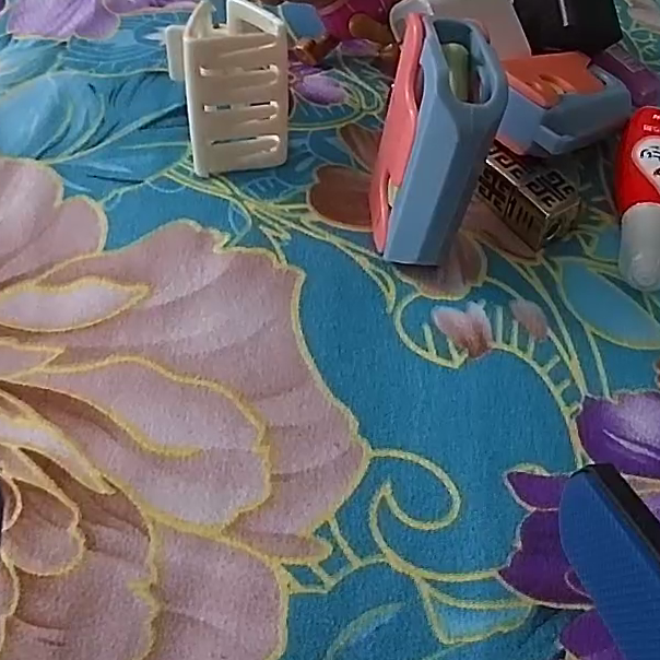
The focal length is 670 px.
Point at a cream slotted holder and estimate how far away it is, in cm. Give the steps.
Pixel: (230, 87)
Edges: (185, 91), (289, 76)
Span in the image = √((289 − 185)² + (91 − 76)²) = 105 px
Physical span ≈ 3.2 cm
Distance from the camera = focal length × physical span ÷ span in the image = 670 × 3.2 ÷ 105 = 20.4 cm
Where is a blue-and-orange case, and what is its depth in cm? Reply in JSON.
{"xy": [433, 142], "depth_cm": 15.6}
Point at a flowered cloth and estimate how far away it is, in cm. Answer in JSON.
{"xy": [45, 350], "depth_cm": 18.3}
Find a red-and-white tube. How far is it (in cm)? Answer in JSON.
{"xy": [651, 191], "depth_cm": 18.8}
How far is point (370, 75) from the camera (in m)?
0.256
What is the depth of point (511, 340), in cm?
17.7
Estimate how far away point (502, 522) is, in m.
0.146
